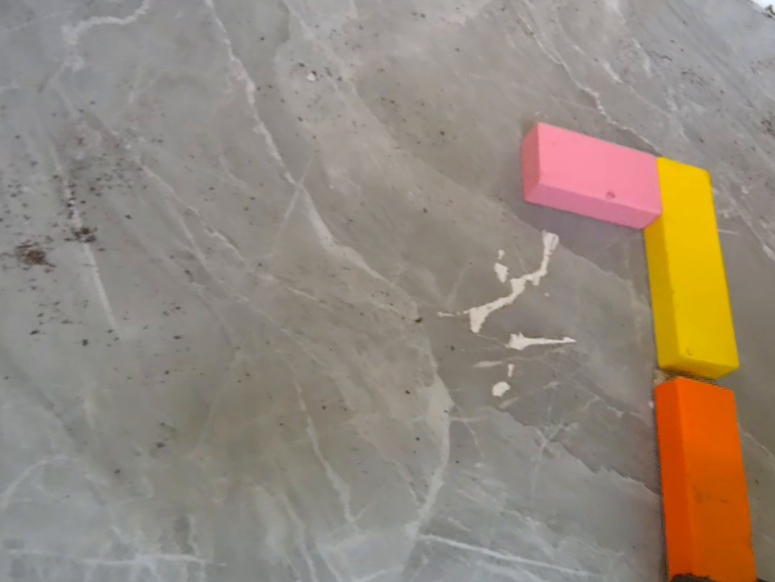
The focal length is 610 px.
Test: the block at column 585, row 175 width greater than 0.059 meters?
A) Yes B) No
B) No
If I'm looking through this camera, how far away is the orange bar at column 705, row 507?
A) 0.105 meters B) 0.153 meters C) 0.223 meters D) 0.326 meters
C) 0.223 meters
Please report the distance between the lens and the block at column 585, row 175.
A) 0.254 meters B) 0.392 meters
A) 0.254 meters
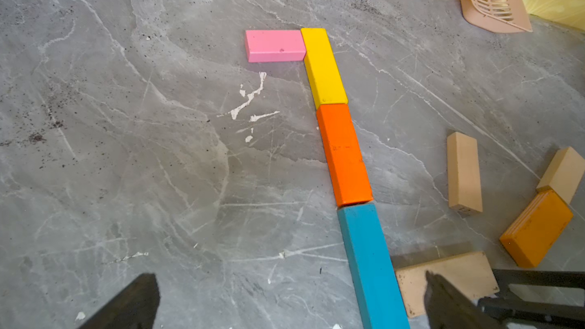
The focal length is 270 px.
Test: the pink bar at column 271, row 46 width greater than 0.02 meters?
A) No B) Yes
B) Yes
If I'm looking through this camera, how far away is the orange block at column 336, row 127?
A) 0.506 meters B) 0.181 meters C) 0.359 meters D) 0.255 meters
D) 0.255 meters
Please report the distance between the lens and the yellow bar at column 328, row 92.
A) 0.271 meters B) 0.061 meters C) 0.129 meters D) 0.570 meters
A) 0.271 meters
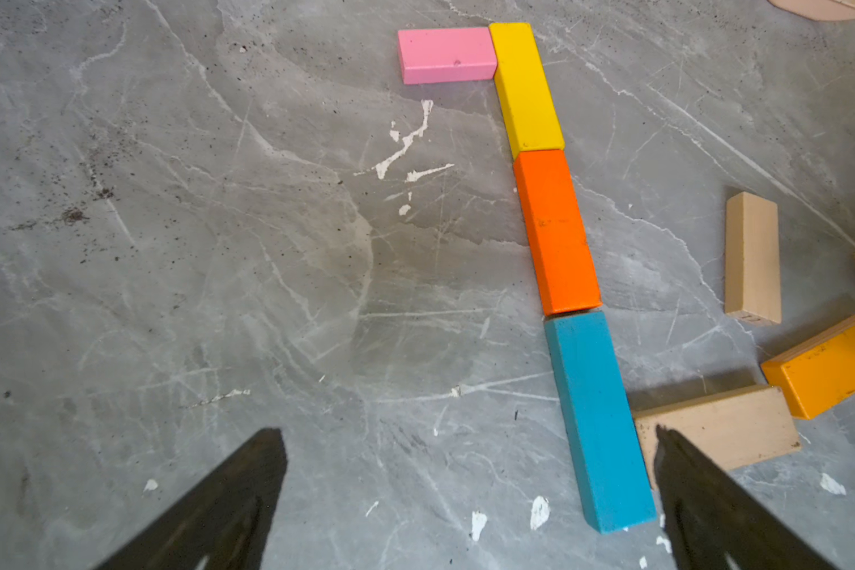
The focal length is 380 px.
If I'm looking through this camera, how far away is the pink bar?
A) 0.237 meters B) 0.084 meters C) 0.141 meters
A) 0.237 meters
